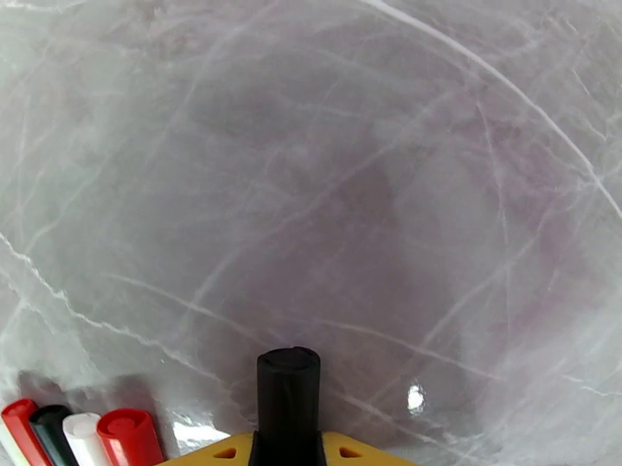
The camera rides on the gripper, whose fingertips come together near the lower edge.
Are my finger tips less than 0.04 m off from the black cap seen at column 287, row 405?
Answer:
Yes.
